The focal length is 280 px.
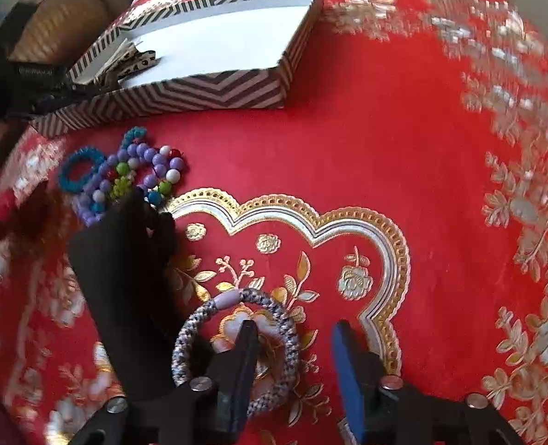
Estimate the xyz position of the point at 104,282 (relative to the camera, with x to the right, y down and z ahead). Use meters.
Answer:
(-0.080, 0.026, 0.115)

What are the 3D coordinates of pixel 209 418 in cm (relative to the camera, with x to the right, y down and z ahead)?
(-1.8, 5.2, 6.3)

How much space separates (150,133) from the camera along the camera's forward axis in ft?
0.695

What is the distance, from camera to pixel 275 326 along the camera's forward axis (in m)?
0.128

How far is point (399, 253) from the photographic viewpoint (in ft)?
0.433

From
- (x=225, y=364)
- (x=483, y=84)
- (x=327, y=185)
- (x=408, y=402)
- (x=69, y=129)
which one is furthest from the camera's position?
(x=69, y=129)

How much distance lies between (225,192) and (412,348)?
0.132 meters

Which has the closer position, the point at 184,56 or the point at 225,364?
the point at 225,364

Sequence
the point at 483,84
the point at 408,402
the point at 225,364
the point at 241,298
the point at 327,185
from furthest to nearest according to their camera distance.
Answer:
the point at 483,84, the point at 327,185, the point at 241,298, the point at 225,364, the point at 408,402

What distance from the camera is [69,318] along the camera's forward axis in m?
0.153

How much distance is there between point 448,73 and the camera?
19.1 cm

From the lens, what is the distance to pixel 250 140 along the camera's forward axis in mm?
184

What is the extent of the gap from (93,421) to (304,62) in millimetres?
267

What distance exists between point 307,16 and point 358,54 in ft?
0.190

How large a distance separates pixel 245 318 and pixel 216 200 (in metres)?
0.072

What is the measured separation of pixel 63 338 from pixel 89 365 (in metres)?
0.035

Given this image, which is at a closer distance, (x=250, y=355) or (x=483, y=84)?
(x=250, y=355)

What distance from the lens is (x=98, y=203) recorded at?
0.588 feet

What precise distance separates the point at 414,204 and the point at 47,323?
10.37 inches

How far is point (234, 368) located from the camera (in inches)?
3.22

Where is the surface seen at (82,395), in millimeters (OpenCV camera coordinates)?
(-127, 105, 127)

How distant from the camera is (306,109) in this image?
0.189 meters

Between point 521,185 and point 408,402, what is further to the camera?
point 521,185
